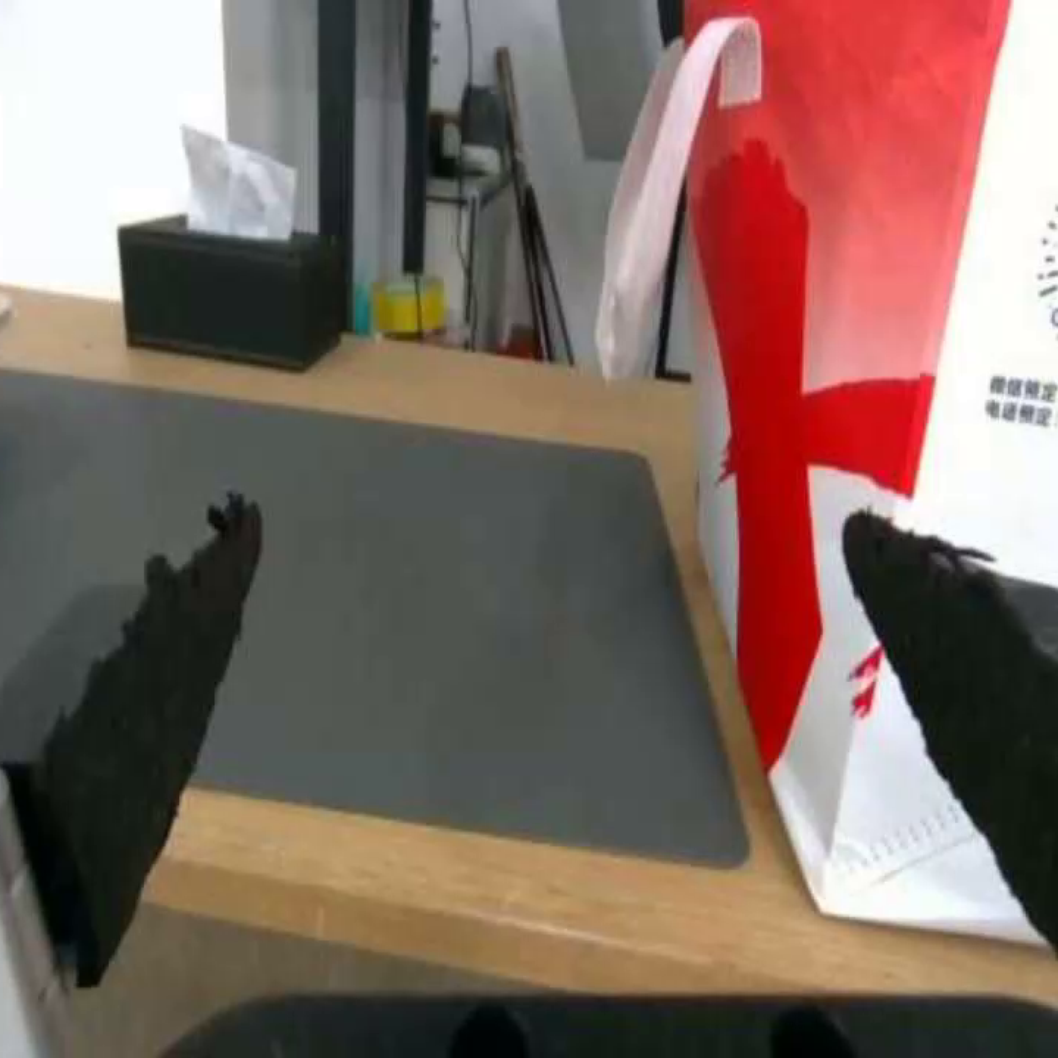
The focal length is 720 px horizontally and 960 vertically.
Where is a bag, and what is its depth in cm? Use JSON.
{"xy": [945, 229], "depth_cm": 22.8}
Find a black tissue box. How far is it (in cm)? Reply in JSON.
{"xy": [210, 296], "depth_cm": 73.7}
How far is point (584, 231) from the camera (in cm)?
297.0
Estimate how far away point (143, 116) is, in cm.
85.3
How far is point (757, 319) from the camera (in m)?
0.293
